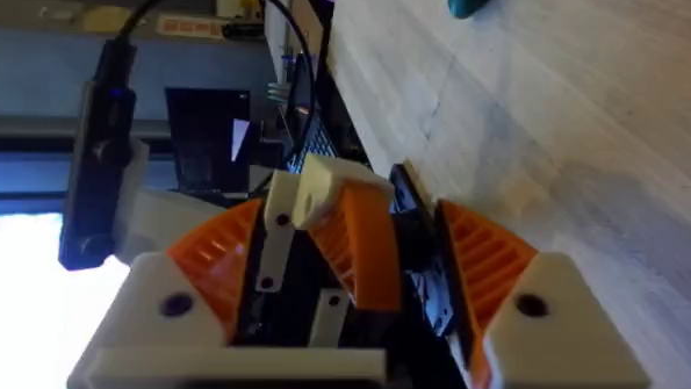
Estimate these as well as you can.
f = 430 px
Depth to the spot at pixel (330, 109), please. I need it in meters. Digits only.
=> 0.860
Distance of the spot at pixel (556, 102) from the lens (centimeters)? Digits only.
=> 27.9
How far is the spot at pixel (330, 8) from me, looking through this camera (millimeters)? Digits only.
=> 1420
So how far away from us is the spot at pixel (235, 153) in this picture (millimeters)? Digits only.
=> 2112
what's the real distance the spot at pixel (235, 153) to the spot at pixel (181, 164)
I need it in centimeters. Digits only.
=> 28.1
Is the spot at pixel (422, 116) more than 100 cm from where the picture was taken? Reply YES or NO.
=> NO
